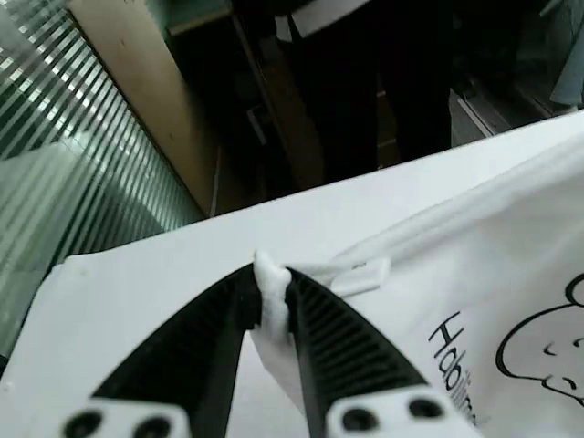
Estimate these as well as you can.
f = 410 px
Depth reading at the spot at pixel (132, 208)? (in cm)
Roughly 103 cm.

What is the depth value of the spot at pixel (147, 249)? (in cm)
That's 64 cm.

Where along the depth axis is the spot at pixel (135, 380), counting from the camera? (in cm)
Maybe 8 cm.

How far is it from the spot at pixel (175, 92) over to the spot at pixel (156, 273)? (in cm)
Estimated: 115 cm.

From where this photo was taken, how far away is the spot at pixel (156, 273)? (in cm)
About 60 cm from the camera.

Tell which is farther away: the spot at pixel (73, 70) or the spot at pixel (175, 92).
The spot at pixel (175, 92) is farther.

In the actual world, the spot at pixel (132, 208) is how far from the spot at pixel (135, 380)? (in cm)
About 101 cm.

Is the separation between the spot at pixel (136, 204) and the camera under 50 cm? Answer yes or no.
No.

